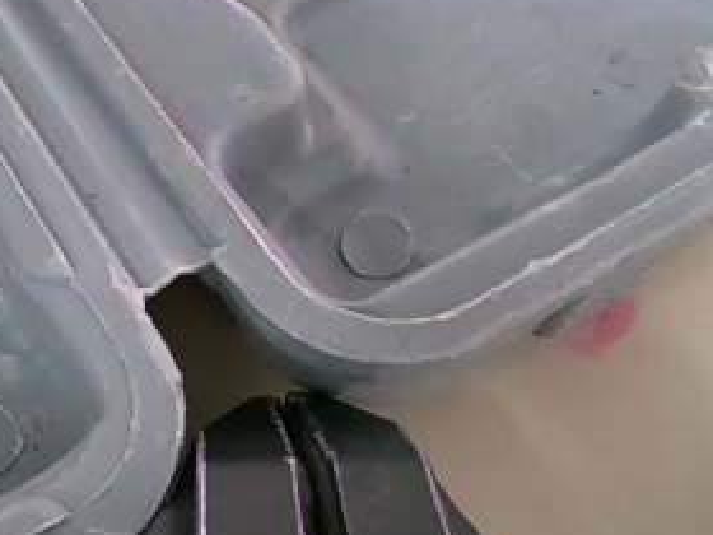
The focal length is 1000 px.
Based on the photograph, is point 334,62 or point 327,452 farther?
point 334,62

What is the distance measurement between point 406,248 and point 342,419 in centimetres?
2.2

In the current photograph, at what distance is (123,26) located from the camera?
10.4 cm

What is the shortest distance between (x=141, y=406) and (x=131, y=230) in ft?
0.056

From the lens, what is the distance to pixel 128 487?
7.5 centimetres

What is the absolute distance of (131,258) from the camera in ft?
0.278

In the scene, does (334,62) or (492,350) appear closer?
(492,350)

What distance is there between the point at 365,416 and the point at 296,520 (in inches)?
0.71

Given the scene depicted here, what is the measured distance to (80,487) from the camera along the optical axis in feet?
0.242

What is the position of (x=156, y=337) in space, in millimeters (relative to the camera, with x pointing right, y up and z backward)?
(-17, -6, -82)

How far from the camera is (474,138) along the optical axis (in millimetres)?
114

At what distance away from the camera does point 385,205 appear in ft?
0.354

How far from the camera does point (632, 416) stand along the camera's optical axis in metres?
0.108

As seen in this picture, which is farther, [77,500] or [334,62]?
[334,62]

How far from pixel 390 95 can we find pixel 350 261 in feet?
0.078

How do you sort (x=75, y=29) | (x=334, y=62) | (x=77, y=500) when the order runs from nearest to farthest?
1. (x=77, y=500)
2. (x=75, y=29)
3. (x=334, y=62)

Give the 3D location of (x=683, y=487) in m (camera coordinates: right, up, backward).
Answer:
(0.032, -0.022, -0.104)

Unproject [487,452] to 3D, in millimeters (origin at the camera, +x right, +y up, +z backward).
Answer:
(13, -19, -104)

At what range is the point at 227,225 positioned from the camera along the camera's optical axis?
0.088 m

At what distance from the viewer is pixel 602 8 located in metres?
0.125

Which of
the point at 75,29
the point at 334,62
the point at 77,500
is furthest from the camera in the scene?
the point at 334,62

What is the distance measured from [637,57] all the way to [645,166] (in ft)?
0.104
